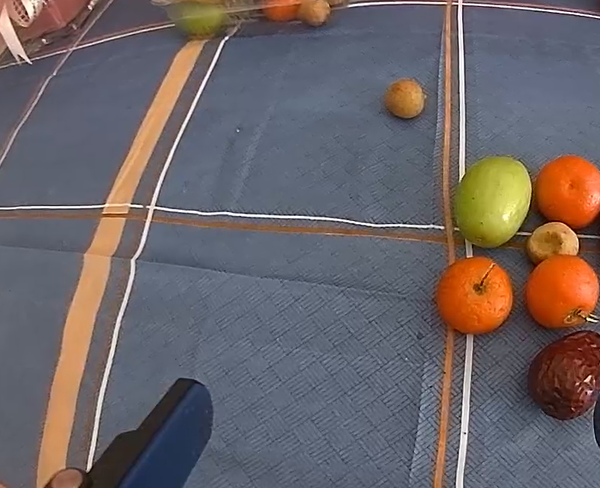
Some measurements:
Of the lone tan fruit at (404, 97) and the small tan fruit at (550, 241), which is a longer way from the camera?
The lone tan fruit.
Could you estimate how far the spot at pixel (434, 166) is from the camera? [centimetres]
26.0 cm.
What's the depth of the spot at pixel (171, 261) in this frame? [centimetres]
27.2 cm.
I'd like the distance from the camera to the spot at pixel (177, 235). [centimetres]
28.1 cm.
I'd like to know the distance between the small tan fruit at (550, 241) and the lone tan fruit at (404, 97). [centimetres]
12.8 cm.
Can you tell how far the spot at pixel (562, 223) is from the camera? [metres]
0.205 m.
